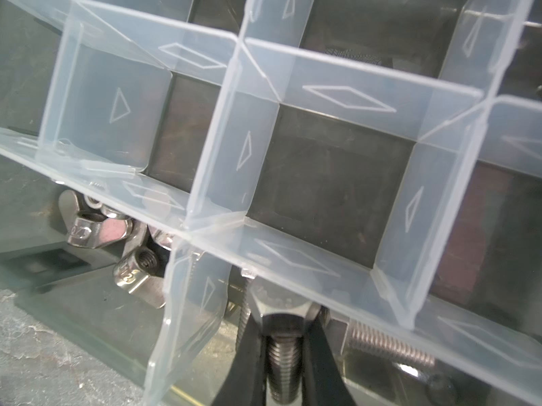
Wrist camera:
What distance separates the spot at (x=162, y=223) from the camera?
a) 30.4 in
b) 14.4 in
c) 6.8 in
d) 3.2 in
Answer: d
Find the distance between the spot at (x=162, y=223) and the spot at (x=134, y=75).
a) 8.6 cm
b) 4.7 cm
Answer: a
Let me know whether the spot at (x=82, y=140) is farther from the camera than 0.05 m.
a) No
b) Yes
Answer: b
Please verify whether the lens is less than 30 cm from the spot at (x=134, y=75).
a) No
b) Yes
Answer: b
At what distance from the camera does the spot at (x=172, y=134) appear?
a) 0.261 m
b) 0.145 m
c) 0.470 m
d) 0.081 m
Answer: b
